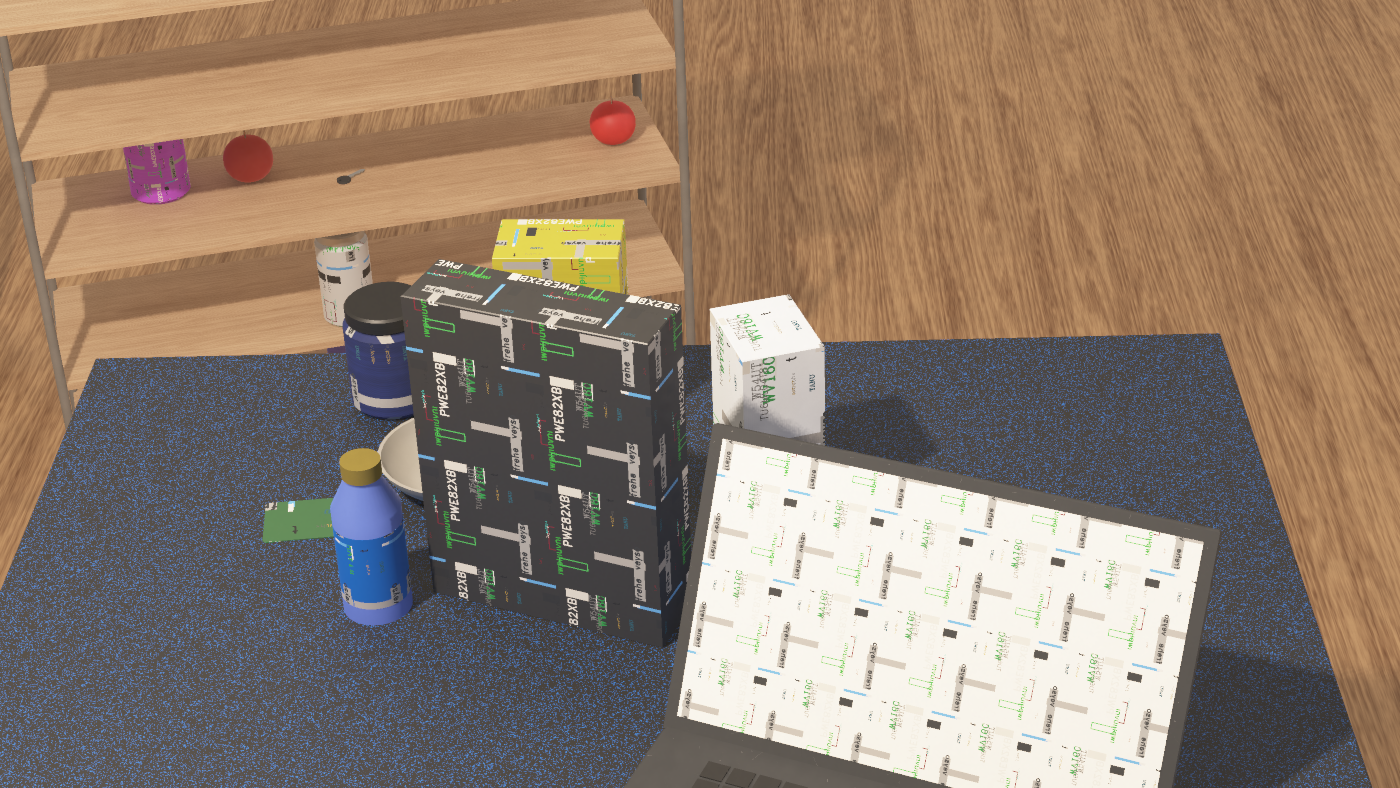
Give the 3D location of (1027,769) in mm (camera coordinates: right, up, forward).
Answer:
(216, -248, 1600)

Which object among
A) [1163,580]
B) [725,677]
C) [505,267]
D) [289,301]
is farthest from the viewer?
[289,301]

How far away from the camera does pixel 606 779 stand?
1668mm

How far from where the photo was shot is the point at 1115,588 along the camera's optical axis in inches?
61.92

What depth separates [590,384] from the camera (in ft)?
5.527

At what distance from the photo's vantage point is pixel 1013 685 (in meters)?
1.601

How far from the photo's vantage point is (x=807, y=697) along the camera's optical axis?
1.655 metres

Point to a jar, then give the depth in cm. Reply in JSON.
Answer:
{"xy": [377, 351], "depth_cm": 201.8}

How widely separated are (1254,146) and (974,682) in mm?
2921

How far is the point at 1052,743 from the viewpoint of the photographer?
1.593m

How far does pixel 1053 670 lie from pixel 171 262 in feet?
9.136

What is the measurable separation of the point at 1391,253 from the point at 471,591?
8.411 ft

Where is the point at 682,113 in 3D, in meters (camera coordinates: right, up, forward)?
(-0.023, 0.366, 3.165)

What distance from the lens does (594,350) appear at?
5.471ft

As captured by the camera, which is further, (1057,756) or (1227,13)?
(1227,13)

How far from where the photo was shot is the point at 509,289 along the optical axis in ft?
5.625

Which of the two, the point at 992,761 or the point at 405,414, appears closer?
the point at 992,761

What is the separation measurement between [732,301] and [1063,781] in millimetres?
2388
